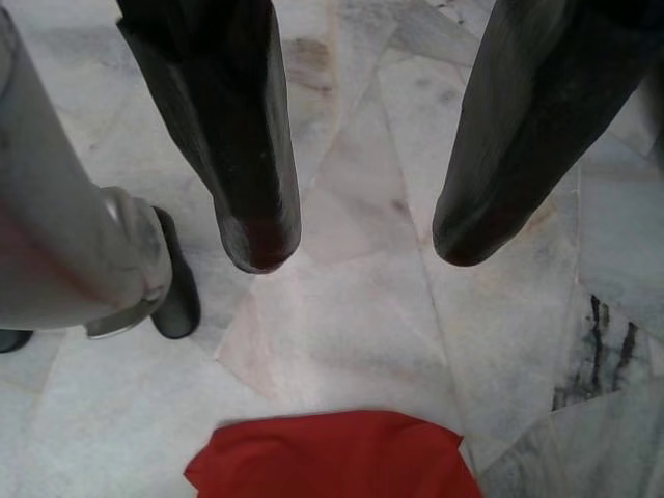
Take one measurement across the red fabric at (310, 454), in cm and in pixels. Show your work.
Actual size ≈ 33.9 cm
Endpoints: (198, 454), (459, 454)
Size in pixels = 459 − 198 = 261 px
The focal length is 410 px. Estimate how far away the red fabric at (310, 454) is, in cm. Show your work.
Distance = focal length × actual size / size in pixels = 410 × 33.9 / 261 = 53.3 cm
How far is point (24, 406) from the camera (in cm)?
53.8
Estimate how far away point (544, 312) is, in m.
0.663
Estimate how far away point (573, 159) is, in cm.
6.4
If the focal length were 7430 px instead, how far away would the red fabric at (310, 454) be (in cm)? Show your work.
Distance = focal length × actual size / size in pixels = 7430 × 33.9 / 261 = 965.0 cm
